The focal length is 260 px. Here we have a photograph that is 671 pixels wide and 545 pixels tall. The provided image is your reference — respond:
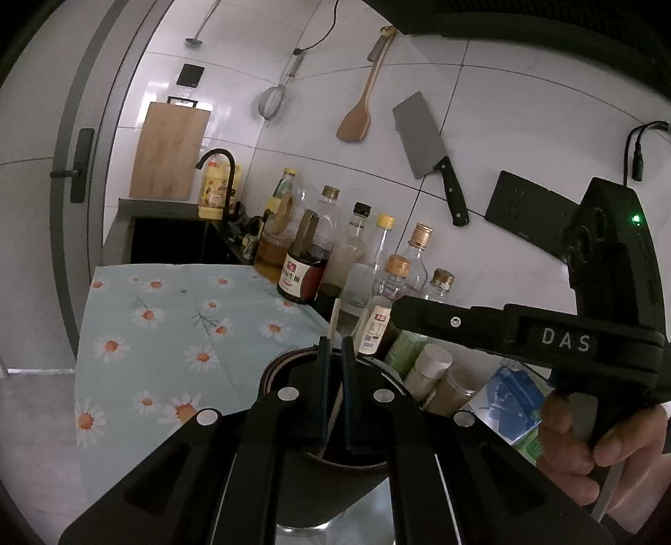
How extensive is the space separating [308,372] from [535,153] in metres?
0.439

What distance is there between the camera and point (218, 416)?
2.55 inches

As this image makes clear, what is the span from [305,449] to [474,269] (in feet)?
1.293

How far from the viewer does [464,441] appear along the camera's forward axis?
0.055 meters

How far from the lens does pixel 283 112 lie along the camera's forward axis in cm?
79.4

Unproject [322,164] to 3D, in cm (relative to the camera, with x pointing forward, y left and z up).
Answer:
(63.9, 4.0, 30.5)

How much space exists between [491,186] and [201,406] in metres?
0.519

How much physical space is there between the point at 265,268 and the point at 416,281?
0.381 meters

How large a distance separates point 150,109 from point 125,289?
692mm

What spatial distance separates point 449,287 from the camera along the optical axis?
37.2cm

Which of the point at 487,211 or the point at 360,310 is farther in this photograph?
the point at 360,310

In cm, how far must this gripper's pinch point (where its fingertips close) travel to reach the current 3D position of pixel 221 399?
23.6

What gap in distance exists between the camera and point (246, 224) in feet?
2.668

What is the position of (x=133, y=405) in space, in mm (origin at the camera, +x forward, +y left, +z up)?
(205, 237, -146)

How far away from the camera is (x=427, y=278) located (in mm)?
400

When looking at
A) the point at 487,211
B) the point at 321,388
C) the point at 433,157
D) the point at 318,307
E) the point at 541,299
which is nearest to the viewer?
the point at 321,388

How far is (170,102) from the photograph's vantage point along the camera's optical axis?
61.8 cm

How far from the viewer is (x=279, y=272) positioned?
0.614 meters

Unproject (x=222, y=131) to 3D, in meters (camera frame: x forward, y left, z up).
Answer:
(0.819, 0.450, 0.581)

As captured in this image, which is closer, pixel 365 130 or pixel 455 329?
pixel 455 329

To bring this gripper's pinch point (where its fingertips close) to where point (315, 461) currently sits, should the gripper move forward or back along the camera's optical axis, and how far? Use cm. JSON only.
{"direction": "back", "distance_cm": 2.9}

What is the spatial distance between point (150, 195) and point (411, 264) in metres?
0.930

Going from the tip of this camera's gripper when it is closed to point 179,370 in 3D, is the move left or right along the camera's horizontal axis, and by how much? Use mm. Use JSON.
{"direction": "left", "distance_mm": 212}

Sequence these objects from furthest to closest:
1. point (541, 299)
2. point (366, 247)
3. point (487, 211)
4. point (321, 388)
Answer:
point (366, 247) → point (487, 211) → point (541, 299) → point (321, 388)

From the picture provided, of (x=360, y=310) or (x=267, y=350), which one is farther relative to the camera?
(x=360, y=310)

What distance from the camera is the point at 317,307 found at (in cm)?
54.3

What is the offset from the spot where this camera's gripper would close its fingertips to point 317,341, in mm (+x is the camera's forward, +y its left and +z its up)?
(337, 36, -77)
